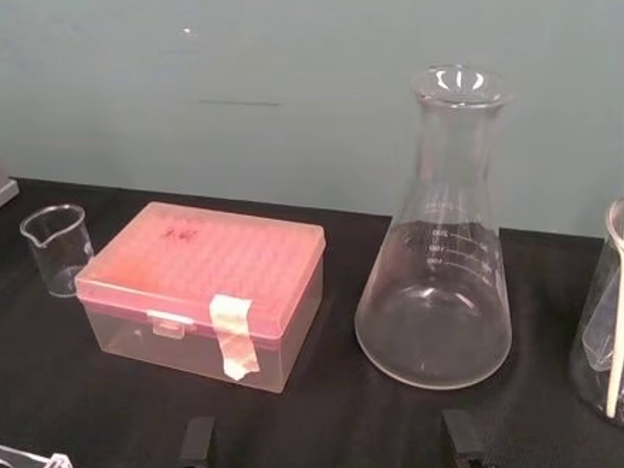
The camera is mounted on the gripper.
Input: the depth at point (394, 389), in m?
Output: 0.290 m.
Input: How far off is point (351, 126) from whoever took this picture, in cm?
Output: 67.4 cm.
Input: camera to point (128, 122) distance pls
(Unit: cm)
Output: 74.5 cm.
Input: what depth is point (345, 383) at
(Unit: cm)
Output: 29.4 cm.
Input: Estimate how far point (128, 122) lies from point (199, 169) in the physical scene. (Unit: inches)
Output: 4.4 in.
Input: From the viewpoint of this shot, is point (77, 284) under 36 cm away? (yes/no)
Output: Yes.
